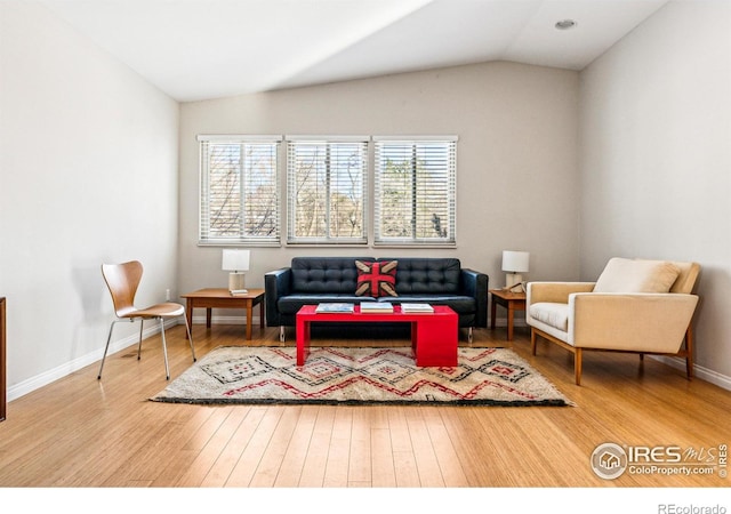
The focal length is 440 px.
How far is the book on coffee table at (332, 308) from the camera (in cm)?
369.9
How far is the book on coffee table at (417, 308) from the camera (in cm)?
372.1
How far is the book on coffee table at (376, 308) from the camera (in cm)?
369.1
